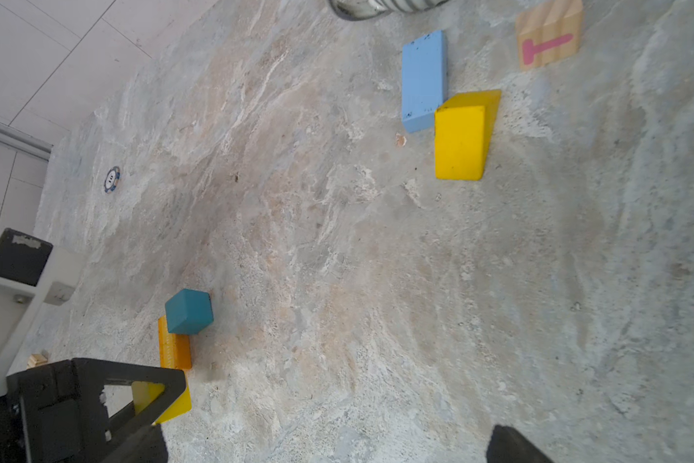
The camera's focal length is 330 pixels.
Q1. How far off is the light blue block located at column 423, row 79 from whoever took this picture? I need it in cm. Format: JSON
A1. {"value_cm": 23.0}

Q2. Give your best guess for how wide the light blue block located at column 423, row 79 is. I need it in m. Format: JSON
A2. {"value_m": 0.031}

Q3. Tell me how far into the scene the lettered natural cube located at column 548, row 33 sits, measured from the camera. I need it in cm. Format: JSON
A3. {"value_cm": 18.3}

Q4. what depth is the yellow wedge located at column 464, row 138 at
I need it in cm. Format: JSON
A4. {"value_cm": 20.1}

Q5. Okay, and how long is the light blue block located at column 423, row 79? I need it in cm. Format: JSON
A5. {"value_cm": 6.4}

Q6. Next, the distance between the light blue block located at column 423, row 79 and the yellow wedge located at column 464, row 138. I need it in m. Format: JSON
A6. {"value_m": 0.058}

